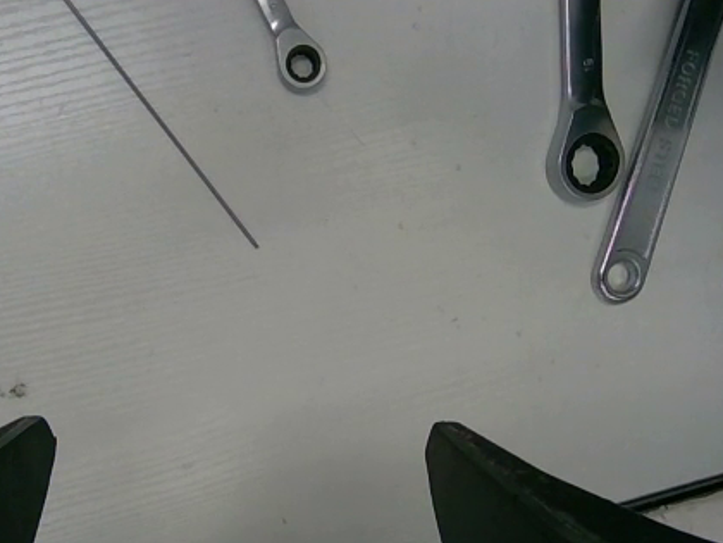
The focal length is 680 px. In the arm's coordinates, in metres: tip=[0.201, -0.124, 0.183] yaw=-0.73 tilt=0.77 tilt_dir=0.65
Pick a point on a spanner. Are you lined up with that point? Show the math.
Spanner: pixel (302, 66)
Where the gripper would land if lowered vertically: (190, 347)
Offset right in the image ≈ 0.052 m
Offset up in the image ≈ 0.127 m
Image right, in the arm's axes = (cos(yaw), sin(yaw)) = (cos(-0.73), sin(-0.73)) = (0.745, -0.667)
Image up, in the arm's axes = (-sin(yaw), cos(yaw)) = (0.667, 0.745)
Move = offset right × image right + offset up × image up = 0.052 × (0.745, -0.667) + 0.127 × (0.667, 0.745) = (0.123, 0.060) m
Goal = tip + move = (0.201, -0.124) + (0.123, 0.060) = (0.324, -0.064) m
Distance to move = √(0.123² + 0.060²) = 0.137 m
Lined up (within 0.02 m)? 0.137 ≥ 0.02, so no
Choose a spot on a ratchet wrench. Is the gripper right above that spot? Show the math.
Ratchet wrench: pixel (636, 224)
Where the gripper would land if lowered vertically: (190, 347)
Offset right in the image ≈ 0.224 m
Offset up in the image ≈ 0.058 m
Image right, in the arm's axes = (cos(yaw), sin(yaw)) = (cos(-0.73), sin(-0.73)) = (0.745, -0.667)
Image up, in the arm's axes = (-sin(yaw), cos(yaw)) = (0.667, 0.745)
Move = offset right × image right + offset up × image up = 0.224 × (0.745, -0.667) + 0.058 × (0.667, 0.745) = (0.206, -0.106) m
Goal = tip + move = (0.201, -0.124) + (0.206, -0.106) = (0.407, -0.230) m
Distance to move = √(0.206² + (-0.106)²) = 0.232 m
Lined up (within 0.02 m)? 0.232 ≥ 0.02, so no
